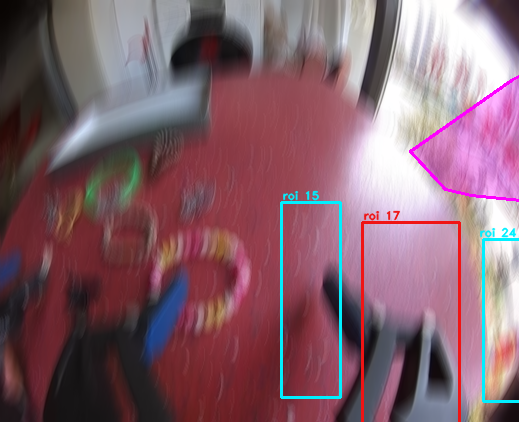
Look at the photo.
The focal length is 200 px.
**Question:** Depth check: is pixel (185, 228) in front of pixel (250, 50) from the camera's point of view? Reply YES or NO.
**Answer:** YES

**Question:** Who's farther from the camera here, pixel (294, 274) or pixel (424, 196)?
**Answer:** I'd go with pixel (424, 196).

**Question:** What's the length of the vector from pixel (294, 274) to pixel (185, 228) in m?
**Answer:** My estimate is 0.093 m.

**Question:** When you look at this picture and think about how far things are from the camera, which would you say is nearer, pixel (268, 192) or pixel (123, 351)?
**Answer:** Pixel (123, 351) is the nearer one.

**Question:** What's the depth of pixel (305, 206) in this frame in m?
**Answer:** Estimated at 0.168 m.

